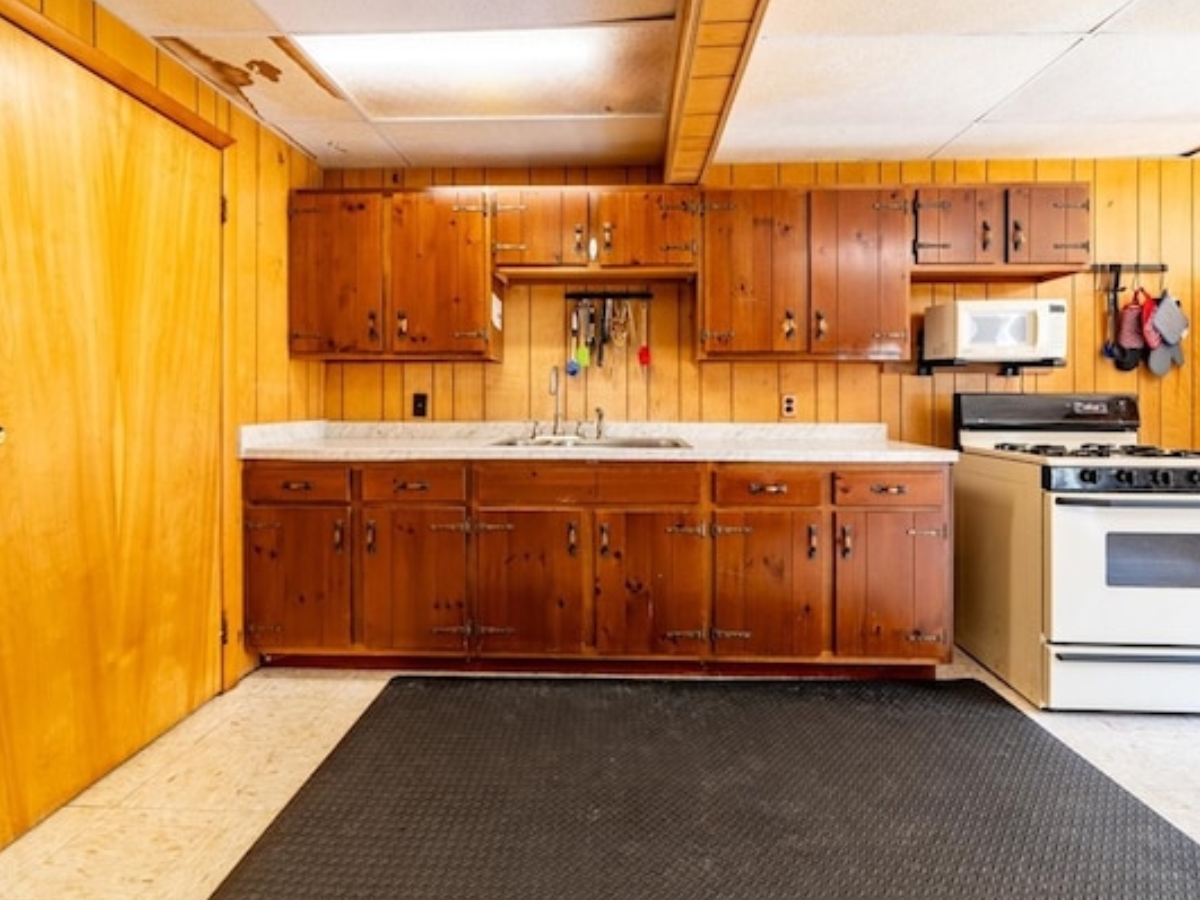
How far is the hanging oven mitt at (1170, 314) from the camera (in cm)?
321.3
